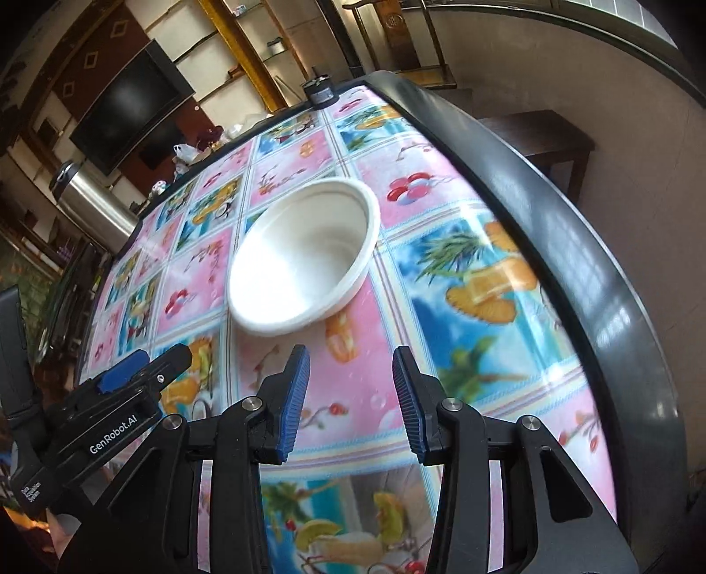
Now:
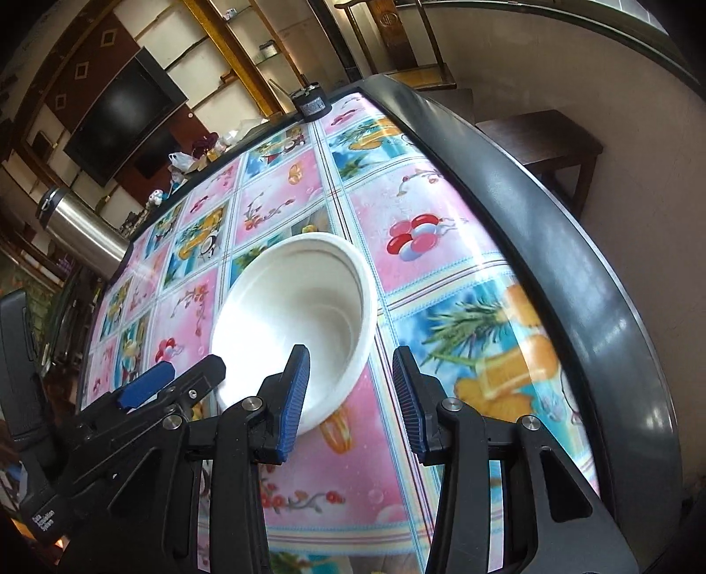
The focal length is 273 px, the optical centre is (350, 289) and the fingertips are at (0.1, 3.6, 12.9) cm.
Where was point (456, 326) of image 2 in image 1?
[445, 249]
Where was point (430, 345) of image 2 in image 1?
[424, 264]
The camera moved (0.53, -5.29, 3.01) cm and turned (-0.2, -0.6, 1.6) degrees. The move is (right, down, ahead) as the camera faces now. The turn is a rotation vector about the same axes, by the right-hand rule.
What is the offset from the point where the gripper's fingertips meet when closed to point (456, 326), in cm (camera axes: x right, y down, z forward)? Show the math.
Same point in image 1: (445, 249)
Lens distortion: small
With the camera's turn undone = (445, 249) rotated by (0.2, 0.6, -1.6) degrees = (447, 245)
Parallax in y = 245 - 326 = -81 px
Pixels from centre = 245 - 289 = -44 px
Depth = (focal length * move down - pixels from centre * move ahead) / parallax = (273 * (-5.29) - (-44) * 3.01) / (-81) = (-1444.17 - (-132.44)) / (-81) = -1311.73 / (-81) = 16.2 cm
Right of the camera ~ 6.7 cm
Down from the camera ~ 2.4 cm
Offset = (right, down, depth) - fingertips = (6.7, 2.4, 16.2) - (0.1, 3.6, 12.9) = (6.6, -1.2, 3.3) cm
Would the fingertips close on that exact spot? no
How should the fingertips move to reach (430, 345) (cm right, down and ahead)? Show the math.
Same point in image 1: (424, 264)
Lens distortion: small
With the camera's turn undone = (424, 264) rotated by (0.2, 0.6, -1.6) degrees = (426, 261)
Parallax in y = 261 - 345 = -84 px
Pixels from centre = 261 - 289 = -28 px
Depth = (focal length * move down - pixels from centre * move ahead) / parallax = (273 * (-5.29) - (-28) * 3.01) / (-84) = (-1444.17 - (-84.28)) / (-84) = -1359.89 / (-84) = 16.2 cm
Right of the camera ~ 5.0 cm
Down from the camera ~ 3.5 cm
Offset = (right, down, depth) - fingertips = (5.0, 3.5, 16.2) - (0.1, 3.6, 12.9) = (4.9, -0.1, 3.3) cm
Would the fingertips close on that exact spot? no
